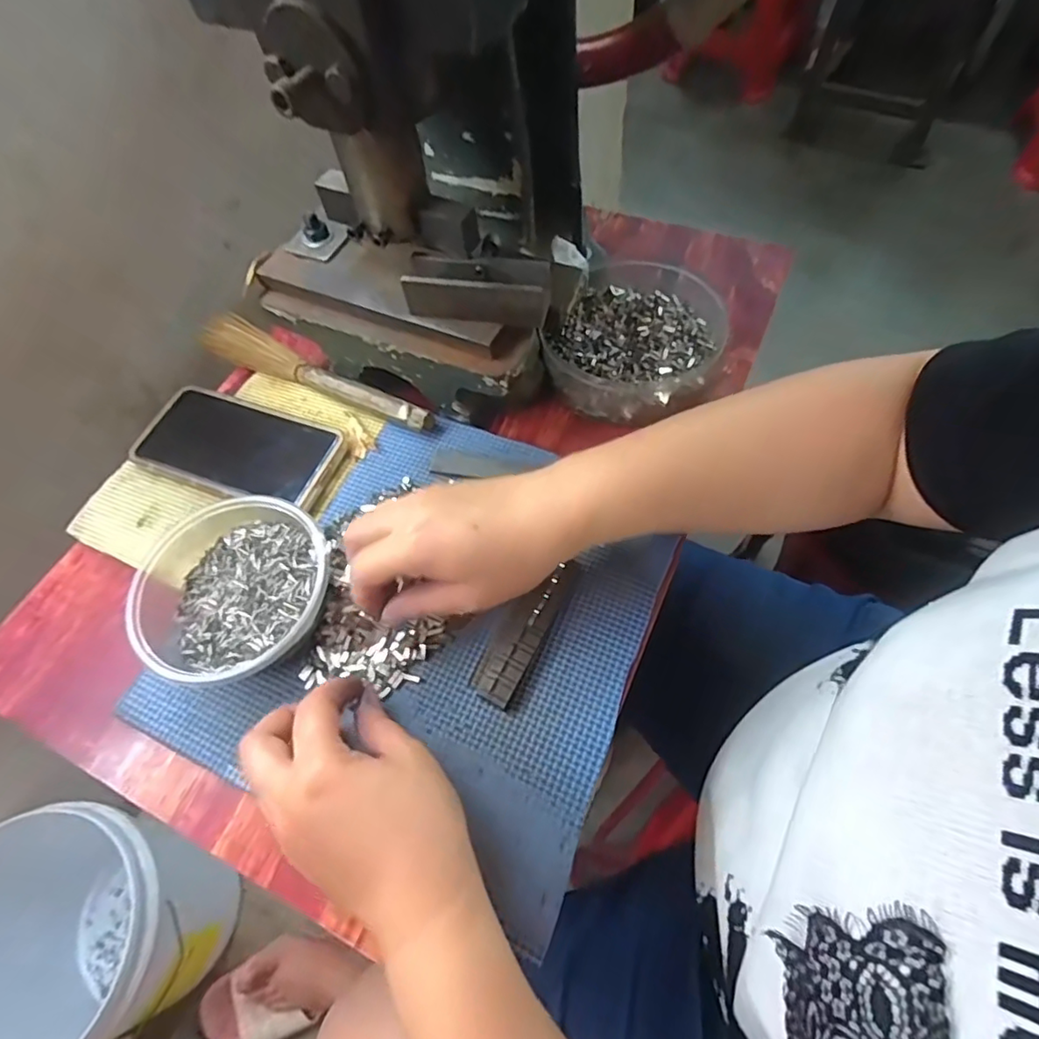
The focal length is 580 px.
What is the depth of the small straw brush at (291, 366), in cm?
45.4
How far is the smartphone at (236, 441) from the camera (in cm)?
42.7
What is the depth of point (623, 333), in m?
0.409
